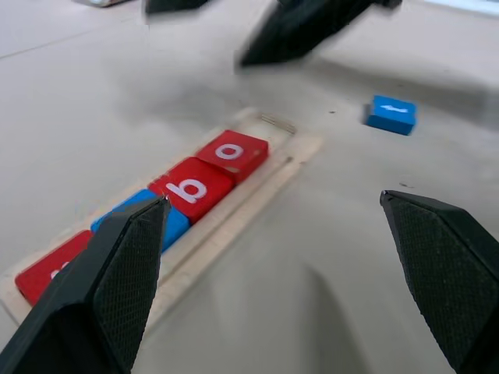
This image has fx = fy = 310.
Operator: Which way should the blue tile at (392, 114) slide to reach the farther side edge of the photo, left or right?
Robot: Left.
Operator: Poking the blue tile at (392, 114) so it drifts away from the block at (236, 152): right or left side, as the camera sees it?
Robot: Left.
